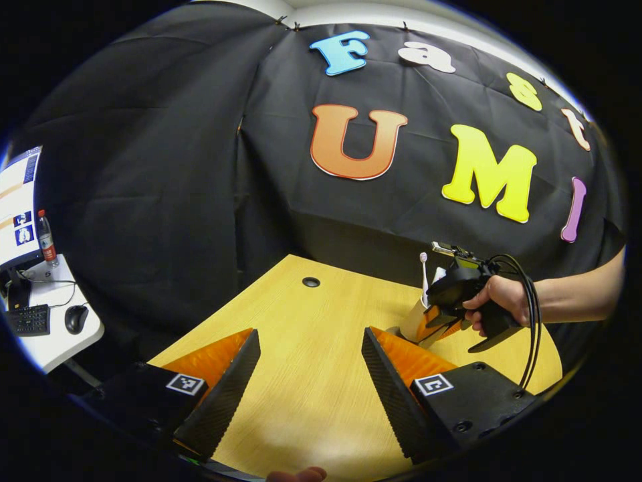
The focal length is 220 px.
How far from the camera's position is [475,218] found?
1.808ft

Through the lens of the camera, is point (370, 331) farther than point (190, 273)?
No

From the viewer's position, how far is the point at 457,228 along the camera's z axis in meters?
0.58

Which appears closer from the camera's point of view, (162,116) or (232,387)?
(232,387)

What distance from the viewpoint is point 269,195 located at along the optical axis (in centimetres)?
72.3

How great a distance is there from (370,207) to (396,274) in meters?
0.27

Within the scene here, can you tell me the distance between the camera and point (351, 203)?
0.66 metres

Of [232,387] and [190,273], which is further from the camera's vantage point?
[190,273]

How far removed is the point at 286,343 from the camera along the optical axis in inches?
15.87

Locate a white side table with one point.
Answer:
(53, 338)

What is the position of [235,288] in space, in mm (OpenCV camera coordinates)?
(-370, 230, 849)

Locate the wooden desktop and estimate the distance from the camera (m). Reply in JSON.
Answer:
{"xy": [305, 402], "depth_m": 0.269}

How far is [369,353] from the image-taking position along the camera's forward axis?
12.0 cm

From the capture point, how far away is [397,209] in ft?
2.06

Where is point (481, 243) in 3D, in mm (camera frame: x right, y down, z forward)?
(528, 5, 559)

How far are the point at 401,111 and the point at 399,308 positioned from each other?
705 millimetres

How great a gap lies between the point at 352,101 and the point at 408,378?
79.0cm

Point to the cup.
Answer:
(411,325)

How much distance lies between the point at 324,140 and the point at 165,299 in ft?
2.80

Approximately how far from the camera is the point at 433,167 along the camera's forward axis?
561mm
